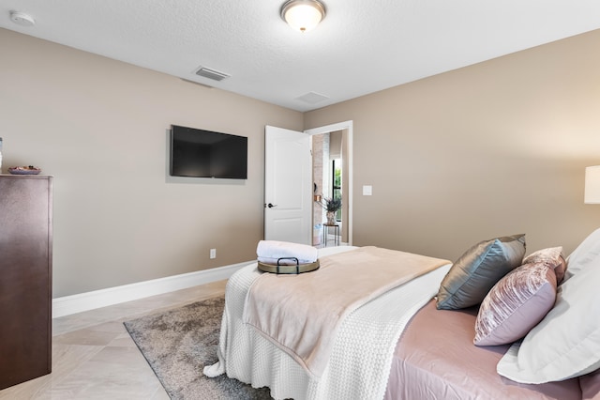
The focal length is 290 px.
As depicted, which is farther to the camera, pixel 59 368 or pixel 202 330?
pixel 202 330

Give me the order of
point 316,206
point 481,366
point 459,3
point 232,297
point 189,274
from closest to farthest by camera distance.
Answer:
point 481,366
point 232,297
point 459,3
point 189,274
point 316,206

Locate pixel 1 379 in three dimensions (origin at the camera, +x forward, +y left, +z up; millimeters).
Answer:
(1653, 1716, -1032)

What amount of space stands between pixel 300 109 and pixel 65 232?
3.30 metres

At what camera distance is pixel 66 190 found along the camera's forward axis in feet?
8.60

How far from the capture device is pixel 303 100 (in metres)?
3.96

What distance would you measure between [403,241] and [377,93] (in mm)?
1868

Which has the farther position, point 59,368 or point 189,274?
point 189,274

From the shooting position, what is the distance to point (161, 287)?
3.20 m

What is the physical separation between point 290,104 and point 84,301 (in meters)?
3.38

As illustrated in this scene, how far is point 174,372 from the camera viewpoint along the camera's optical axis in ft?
5.85

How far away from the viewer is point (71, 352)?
2.03 metres

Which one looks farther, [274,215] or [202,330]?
[274,215]

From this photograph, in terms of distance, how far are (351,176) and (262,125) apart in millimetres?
1454

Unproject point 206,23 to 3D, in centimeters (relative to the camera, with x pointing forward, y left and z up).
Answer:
(221, 72, 136)

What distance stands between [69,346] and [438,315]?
98.9 inches

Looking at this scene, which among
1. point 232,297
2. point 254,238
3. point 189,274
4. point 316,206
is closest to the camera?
point 232,297

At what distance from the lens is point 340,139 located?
7.30m

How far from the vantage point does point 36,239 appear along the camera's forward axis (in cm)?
178

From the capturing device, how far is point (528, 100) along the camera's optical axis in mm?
2578

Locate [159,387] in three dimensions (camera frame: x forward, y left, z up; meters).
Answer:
(1.67, 0.81, -1.08)

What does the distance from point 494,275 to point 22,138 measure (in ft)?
11.4

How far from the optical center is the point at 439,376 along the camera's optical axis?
0.89 metres
